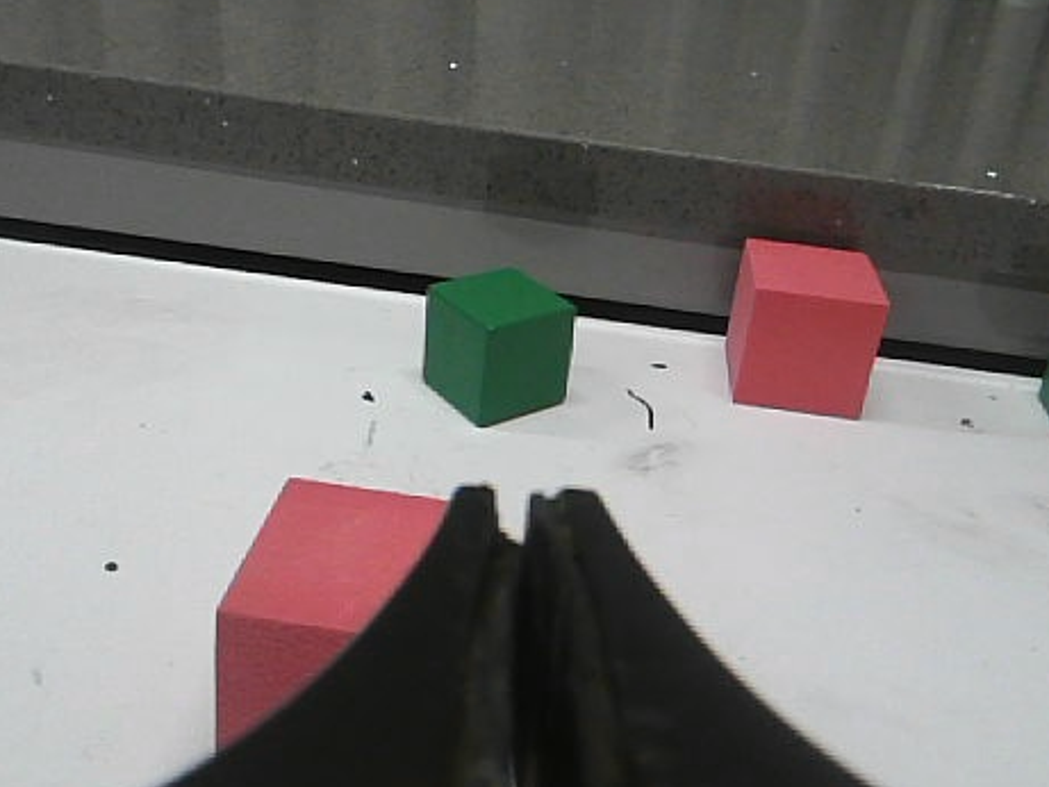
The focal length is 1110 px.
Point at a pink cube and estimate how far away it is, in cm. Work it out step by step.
Position in the image: (321, 603)
Edge pixels: (217, 724), (373, 490)
Apparent size = √((373 − 217)² + (724 − 490)²) = 281 px
Physical size ≈ 7.5 cm
Distance from the camera = focal length × physical size / apparent size = 1110 × 7.5 / 281 = 29.6 cm
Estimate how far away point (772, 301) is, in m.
0.500
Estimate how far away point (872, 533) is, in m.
0.445
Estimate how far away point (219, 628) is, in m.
0.286
